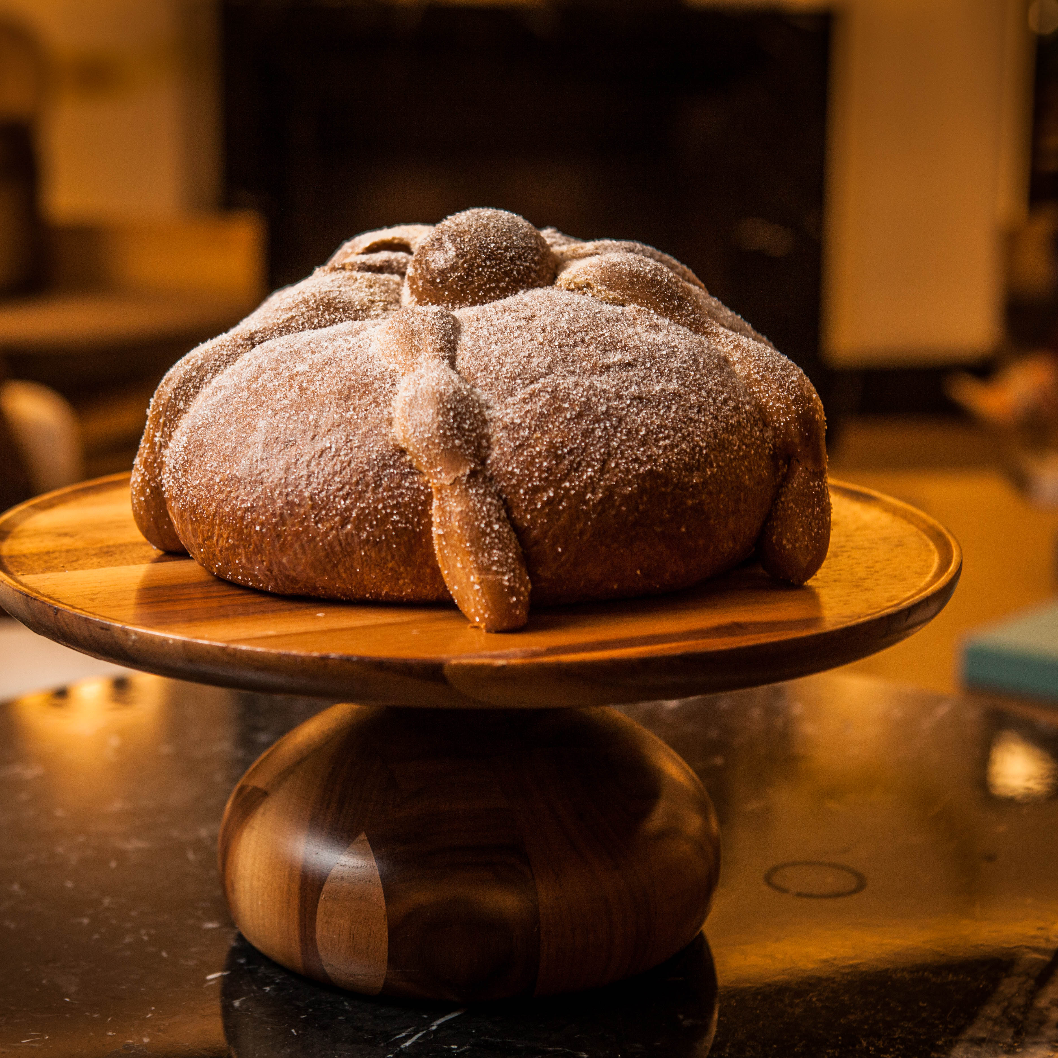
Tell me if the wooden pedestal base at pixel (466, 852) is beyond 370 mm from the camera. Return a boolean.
True
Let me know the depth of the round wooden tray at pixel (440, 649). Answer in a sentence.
The round wooden tray at pixel (440, 649) is at a depth of 599 mm.
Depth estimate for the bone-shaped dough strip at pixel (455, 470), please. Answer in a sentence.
The z-distance from the camera to the bone-shaped dough strip at pixel (455, 470) is 639 mm.
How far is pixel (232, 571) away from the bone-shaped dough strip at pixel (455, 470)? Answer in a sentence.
A string stretched from pixel (232, 571) to the bone-shaped dough strip at pixel (455, 470) would measure 83 mm.
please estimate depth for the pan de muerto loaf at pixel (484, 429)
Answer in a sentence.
The camera is separated from the pan de muerto loaf at pixel (484, 429) by 649 mm.
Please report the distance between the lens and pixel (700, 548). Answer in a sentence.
The distance between the lens and pixel (700, 548) is 668 mm.
